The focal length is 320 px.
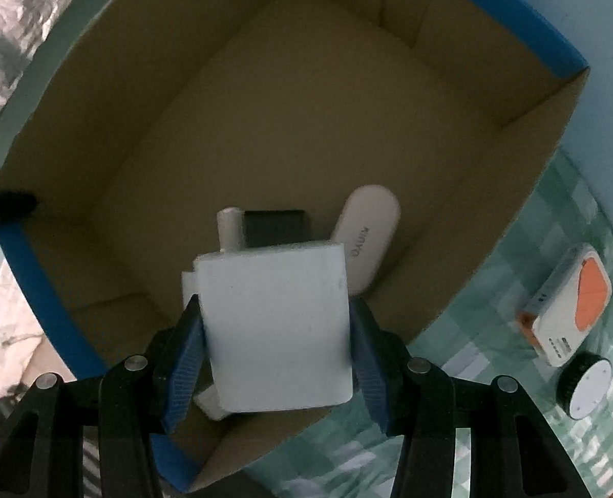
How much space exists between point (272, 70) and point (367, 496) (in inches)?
15.74

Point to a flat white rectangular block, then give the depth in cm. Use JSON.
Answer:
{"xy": [275, 324], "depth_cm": 10.6}

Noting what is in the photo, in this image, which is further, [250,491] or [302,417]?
[250,491]

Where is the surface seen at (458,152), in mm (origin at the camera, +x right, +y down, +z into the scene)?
(117, -71, 218)

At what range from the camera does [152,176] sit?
0.812 ft

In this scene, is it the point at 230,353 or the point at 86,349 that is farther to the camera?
the point at 86,349

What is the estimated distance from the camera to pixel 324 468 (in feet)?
0.813

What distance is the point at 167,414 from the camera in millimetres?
66

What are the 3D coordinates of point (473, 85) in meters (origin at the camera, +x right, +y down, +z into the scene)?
(0.130, -0.120, 0.197)

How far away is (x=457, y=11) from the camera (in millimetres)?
144

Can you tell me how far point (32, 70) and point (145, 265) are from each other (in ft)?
1.525

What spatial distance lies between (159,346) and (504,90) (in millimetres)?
247

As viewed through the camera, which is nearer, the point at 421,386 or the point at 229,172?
the point at 421,386

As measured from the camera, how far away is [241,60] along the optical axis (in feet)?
0.765

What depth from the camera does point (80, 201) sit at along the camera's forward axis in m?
0.230

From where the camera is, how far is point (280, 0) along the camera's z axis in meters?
0.224

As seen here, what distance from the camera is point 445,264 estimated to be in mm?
140

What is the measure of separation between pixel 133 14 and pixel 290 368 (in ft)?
0.715
